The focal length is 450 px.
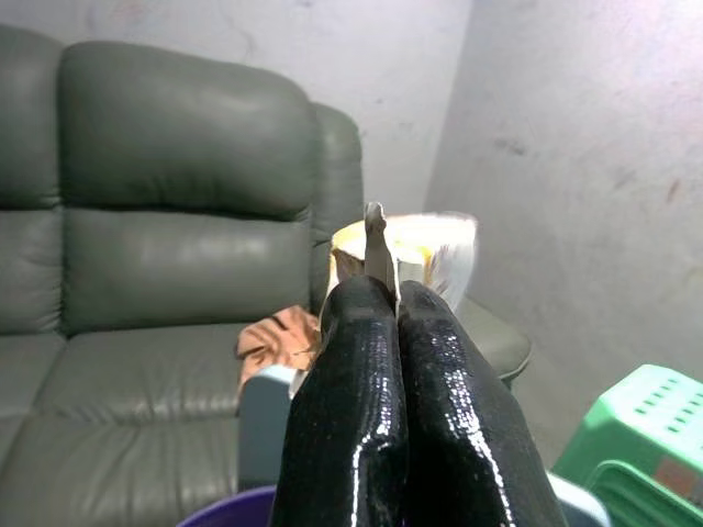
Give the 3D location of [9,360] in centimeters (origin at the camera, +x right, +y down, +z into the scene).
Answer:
(-58.7, 16.2, 75.4)

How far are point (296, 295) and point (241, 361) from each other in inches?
9.16

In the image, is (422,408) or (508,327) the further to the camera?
(508,327)

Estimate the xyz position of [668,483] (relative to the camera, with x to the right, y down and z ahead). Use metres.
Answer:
(0.391, 0.272, 0.554)

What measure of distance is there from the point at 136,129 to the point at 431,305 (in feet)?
3.08

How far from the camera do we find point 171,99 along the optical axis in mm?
885

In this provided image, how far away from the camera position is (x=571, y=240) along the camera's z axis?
1.04 metres

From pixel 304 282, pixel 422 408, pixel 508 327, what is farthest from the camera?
pixel 304 282

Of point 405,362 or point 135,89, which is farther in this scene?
point 135,89

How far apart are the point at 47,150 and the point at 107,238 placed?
0.634 feet

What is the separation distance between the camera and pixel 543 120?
1.12 meters

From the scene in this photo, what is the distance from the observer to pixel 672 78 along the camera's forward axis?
86.2 cm

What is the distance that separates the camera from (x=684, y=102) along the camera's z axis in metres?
0.84

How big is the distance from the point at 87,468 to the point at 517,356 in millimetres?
658

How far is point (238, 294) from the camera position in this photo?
3.107 ft

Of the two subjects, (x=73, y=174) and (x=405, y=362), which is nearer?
(x=405, y=362)

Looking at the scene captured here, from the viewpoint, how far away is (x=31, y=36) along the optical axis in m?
0.87

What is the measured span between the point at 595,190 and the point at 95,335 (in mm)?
1090

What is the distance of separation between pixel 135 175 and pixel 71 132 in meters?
0.14

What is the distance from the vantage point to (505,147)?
123.4cm

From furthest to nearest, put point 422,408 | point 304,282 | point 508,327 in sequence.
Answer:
1. point 304,282
2. point 508,327
3. point 422,408

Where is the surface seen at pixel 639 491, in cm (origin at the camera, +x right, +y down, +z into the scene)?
(37.0, 29.3, 57.5)

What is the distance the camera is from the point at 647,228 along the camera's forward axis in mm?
890
